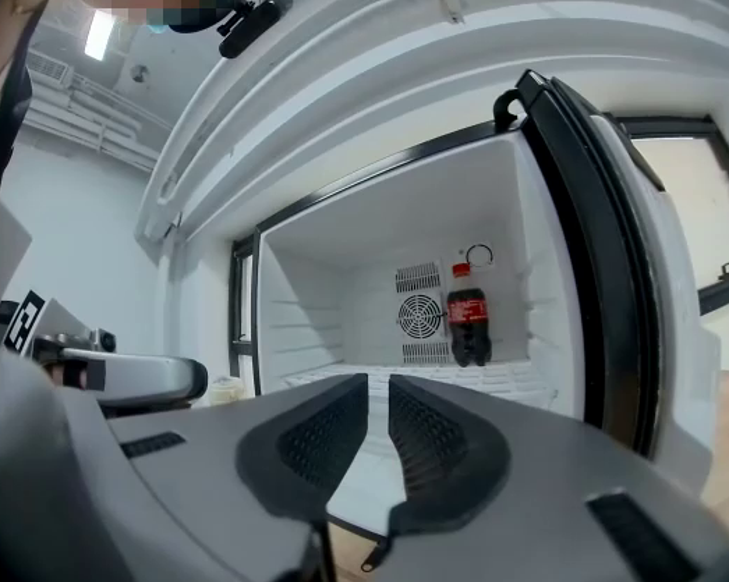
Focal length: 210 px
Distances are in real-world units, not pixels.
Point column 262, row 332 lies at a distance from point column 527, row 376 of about 36 cm.
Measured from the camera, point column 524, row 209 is 16 cm away.
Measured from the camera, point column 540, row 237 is 14 cm away.
